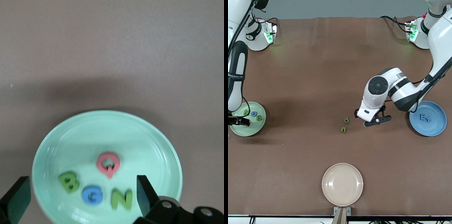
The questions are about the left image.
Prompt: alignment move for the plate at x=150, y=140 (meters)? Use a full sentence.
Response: The in-plane displacement between the gripper axis and the plate at x=150, y=140 amounts to 0.083 meters to the right and 0.015 meters up.

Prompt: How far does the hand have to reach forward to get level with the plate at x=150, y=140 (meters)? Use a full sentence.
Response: Along the gripper's pointing direction, the plate at x=150, y=140 lies ahead of the fingertips by 0.072 meters.

